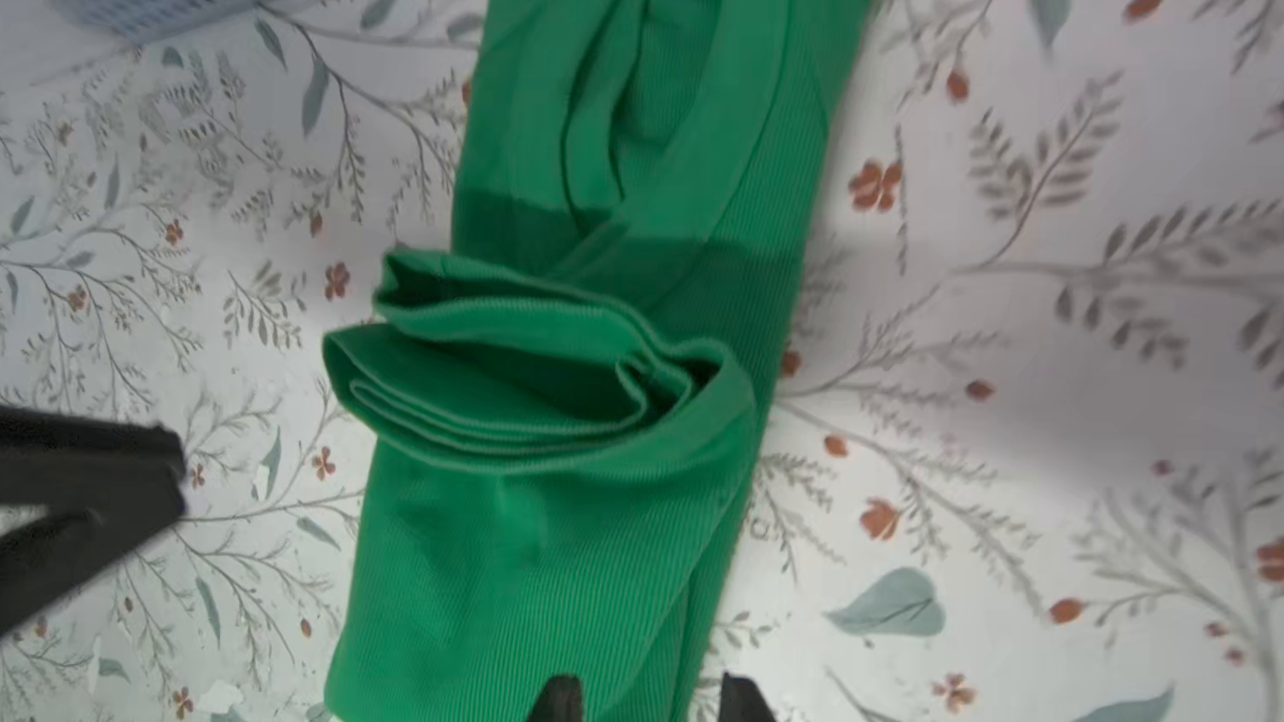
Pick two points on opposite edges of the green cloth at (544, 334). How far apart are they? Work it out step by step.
Real size ≈ 13.2 cm
Endpoints: (379, 288), (770, 399)
Size in the image = √((770 − 379)² + (399 − 288)²) = 406 px
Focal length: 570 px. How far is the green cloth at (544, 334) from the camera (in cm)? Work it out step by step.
Distance from the camera = focal length × real size ÷ size in the image = 570 × 13.2 ÷ 406 = 18.5 cm
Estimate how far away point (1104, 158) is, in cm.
16.6
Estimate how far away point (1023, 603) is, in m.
0.164
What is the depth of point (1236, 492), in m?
0.149
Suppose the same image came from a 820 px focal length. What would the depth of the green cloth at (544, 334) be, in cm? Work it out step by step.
Distance from the camera = focal length × real size ÷ size in the image = 820 × 13.2 ÷ 406 = 26.7 cm
